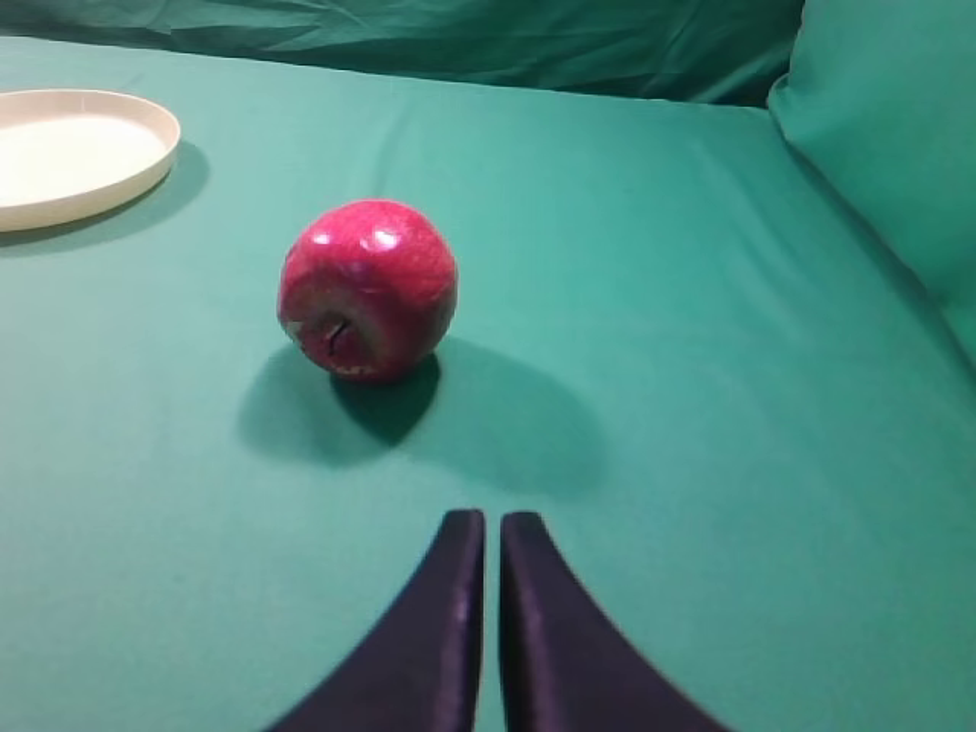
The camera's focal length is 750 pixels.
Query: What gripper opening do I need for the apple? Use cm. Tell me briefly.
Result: In reality, the apple is 7.8cm wide.
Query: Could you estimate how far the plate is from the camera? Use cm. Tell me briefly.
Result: The distance from the camera to the plate is 50.1cm.
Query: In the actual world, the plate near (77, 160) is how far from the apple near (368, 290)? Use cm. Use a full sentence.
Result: The 3D distance between the plate and the apple comes to 31.8cm.
